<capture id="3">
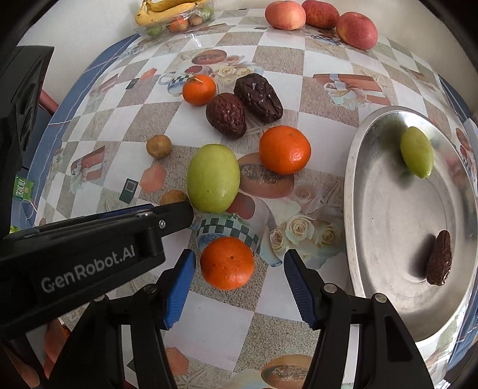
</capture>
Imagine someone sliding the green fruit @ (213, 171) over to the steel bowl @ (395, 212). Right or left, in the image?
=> right
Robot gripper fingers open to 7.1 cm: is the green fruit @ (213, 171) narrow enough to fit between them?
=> Yep.
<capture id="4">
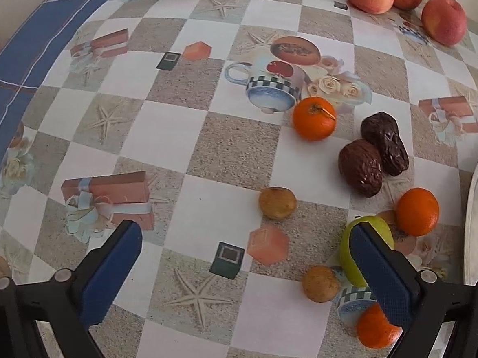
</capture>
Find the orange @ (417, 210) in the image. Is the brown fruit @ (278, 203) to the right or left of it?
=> left
